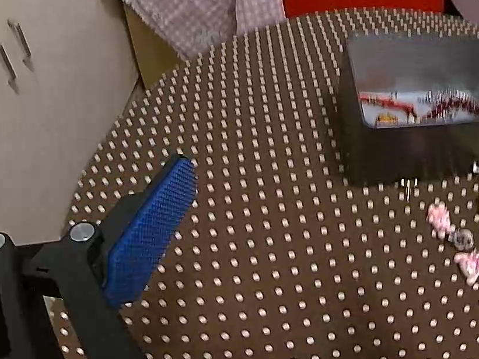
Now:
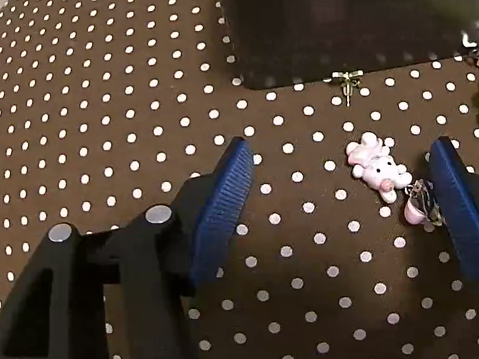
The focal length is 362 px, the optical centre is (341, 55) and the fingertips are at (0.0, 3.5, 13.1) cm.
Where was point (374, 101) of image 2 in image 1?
[422, 197]
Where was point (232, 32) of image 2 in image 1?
[346, 153]
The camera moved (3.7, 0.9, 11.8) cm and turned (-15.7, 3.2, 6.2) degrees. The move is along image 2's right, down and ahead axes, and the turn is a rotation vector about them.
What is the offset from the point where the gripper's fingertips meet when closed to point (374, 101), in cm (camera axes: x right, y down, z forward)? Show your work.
In image 1: (422, 197)
Lens distortion: too large to triangulate
Depth by eye: about 14.1 cm
Right of the camera = (x - centre x) * depth / focal length = (374 - 341) * 14.1 / 362 = 1.3 cm
Down from the camera = (y - centre y) * depth / focal length = (101 - 55) * 14.1 / 362 = 1.8 cm
Offset = (right, down, depth) - fingertips = (1.3, 1.8, 14.1) - (0.0, 3.5, 13.1) = (1.3, -1.7, 1.0) cm
Would closing now pinch that exact spot? maybe
